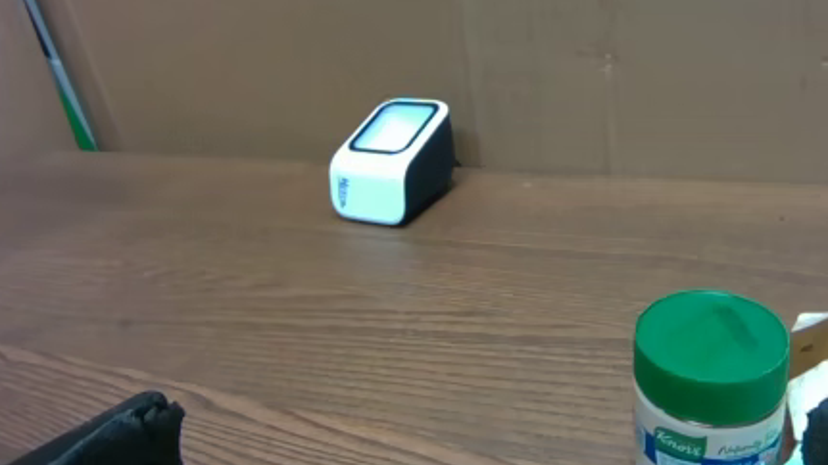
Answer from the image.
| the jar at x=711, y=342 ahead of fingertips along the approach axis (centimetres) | 14.4 |
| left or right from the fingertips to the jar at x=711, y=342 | right |
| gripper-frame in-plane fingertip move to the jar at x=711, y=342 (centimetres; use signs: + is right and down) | [8.6, 9.4] |
